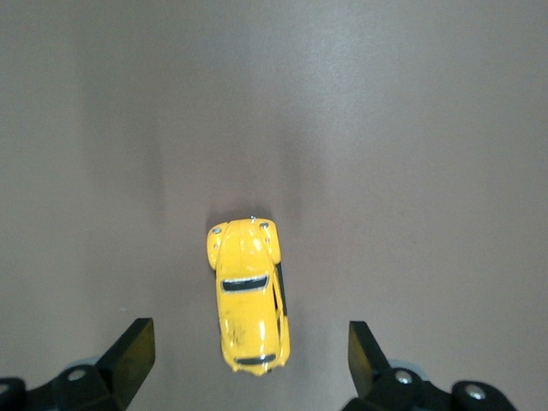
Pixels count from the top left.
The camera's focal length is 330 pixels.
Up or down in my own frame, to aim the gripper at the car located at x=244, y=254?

up

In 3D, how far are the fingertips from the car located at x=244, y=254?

5.3 centimetres

